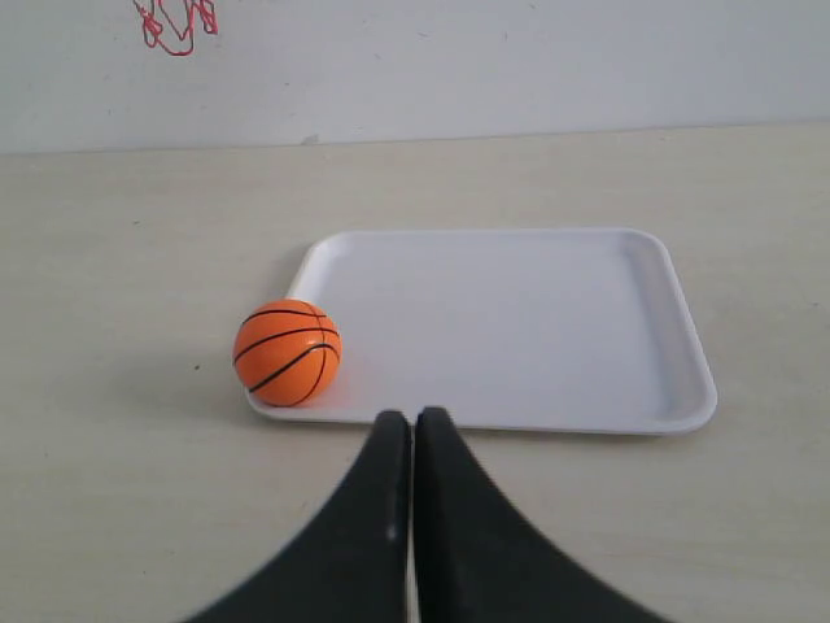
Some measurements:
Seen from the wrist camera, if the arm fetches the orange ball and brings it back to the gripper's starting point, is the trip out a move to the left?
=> yes
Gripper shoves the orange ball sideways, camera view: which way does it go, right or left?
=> left
